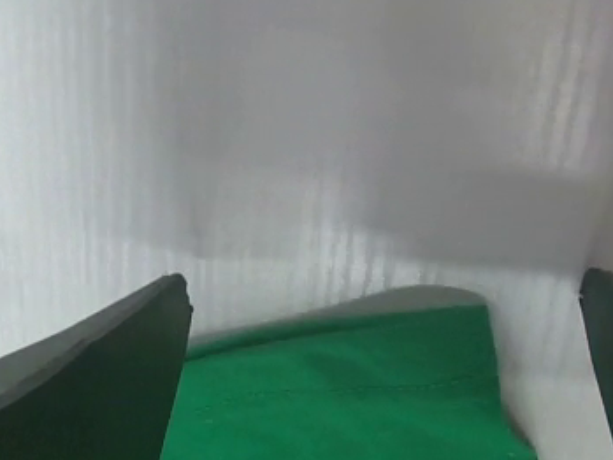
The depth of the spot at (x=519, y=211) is 144 mm.
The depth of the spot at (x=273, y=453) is 185 mm.
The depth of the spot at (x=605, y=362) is 131 mm.
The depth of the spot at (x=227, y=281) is 167 mm.
